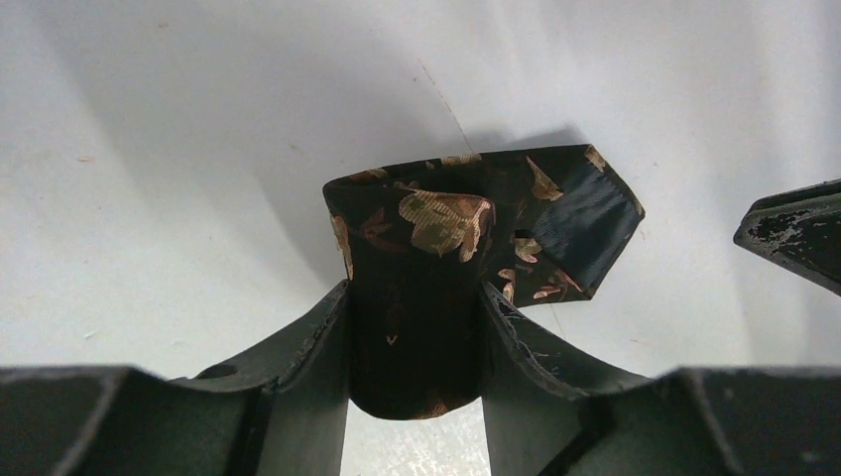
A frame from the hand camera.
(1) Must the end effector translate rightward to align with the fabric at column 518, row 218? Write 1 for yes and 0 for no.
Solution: 1
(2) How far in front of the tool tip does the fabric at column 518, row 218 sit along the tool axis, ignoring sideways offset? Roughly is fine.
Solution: Approx. 5 centimetres.
